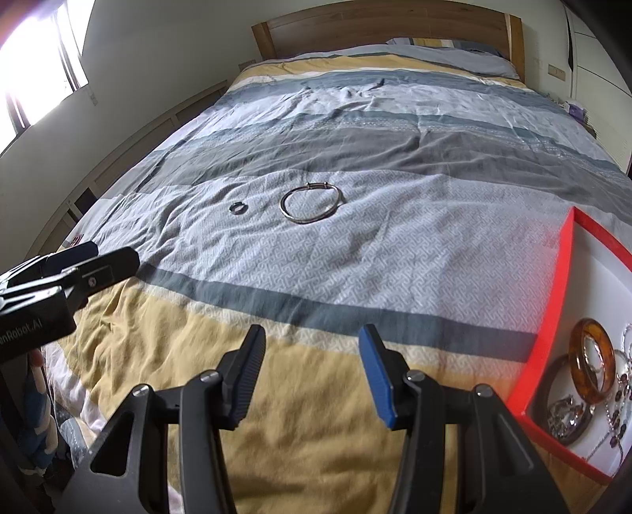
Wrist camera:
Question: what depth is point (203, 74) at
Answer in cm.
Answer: 133.8 centimeters or so.

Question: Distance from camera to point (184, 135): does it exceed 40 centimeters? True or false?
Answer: True

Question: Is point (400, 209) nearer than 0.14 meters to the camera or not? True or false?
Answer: False

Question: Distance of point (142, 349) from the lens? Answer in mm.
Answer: About 189 millimeters.

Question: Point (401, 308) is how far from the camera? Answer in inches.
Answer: 6.6 inches.

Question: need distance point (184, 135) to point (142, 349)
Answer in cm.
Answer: Approximately 78.4 centimeters.

